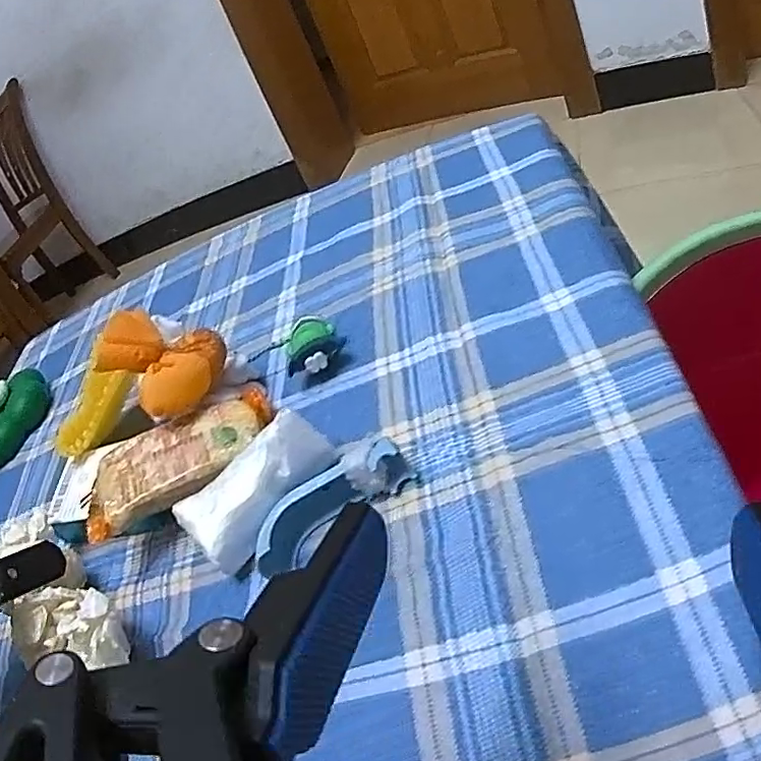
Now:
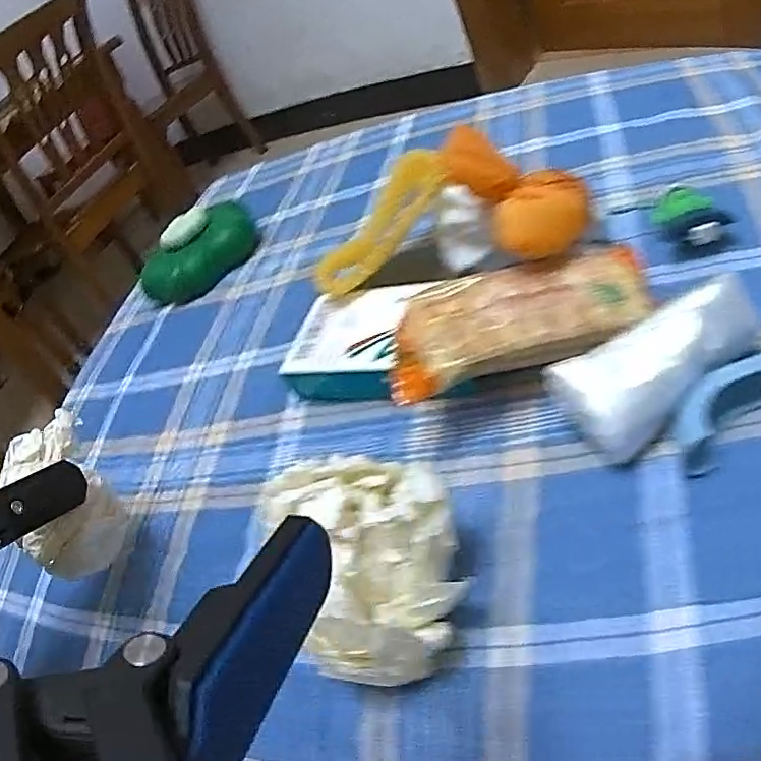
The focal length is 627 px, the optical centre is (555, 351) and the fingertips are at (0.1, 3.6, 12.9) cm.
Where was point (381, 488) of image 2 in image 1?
[72, 609]
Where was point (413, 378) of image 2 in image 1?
[99, 525]
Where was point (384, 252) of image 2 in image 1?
[102, 417]
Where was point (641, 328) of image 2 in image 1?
[231, 465]
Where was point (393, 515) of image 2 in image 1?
[72, 628]
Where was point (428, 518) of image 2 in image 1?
[97, 628]
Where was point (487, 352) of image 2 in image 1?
[141, 498]
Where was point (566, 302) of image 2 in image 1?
[194, 449]
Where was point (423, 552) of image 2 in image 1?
[96, 653]
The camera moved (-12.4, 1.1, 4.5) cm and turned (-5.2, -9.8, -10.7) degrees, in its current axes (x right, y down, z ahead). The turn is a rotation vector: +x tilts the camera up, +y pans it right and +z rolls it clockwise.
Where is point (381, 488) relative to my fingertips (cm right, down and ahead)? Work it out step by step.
Match in image 1: (72, 609)
Lens distortion: too large to triangulate
Estimated depth ≈ 17.1 cm
Right of the camera ≈ -5.0 cm
Down from the camera ≈ 3.9 cm
Offset = (right, down, depth) - fingertips = (-5.0, 3.9, 17.1) - (0.1, 3.6, 12.9) = (-5.1, 0.3, 4.2) cm
Between the fingers? no
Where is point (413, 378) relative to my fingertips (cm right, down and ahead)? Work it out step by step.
Match in image 1: (99, 525)
Lens distortion: too large to triangulate
Estimated depth ≈ 20.8 cm
Right of the camera = (x - centre x) · depth / focal length = (413 - 555) · 20.8 / 627 = -4.7 cm
Down from the camera = (y - centre y) · depth / focal length = (378 - 351) · 20.8 / 627 = 0.9 cm
Offset = (right, down, depth) - fingertips = (-4.7, 0.9, 20.8) - (0.1, 3.6, 12.9) = (-4.8, -2.7, 7.9) cm
Between the fingers? no
